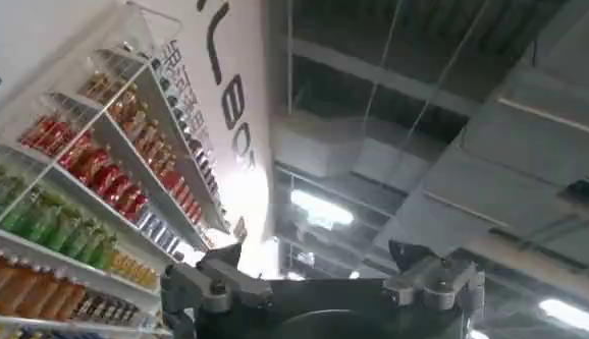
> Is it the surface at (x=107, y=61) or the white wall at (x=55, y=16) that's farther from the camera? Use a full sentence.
When the surface at (x=107, y=61) and the white wall at (x=55, y=16) are compared by camera distance, the farther is the surface at (x=107, y=61).
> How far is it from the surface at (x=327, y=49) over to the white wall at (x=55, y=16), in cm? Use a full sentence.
Between the surface at (x=327, y=49) and the white wall at (x=55, y=16), the distance is 266.5 cm.
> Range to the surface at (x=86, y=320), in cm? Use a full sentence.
The surface at (x=86, y=320) sits 240.2 cm from the camera.
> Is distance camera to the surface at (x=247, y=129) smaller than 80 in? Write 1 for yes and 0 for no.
0
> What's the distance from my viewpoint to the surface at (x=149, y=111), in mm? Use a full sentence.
The surface at (x=149, y=111) appears at a camera distance of 2037 mm.
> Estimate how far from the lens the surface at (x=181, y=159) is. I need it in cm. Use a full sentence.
Along the camera's viewing axis, the surface at (x=181, y=159) is 268.7 cm out.
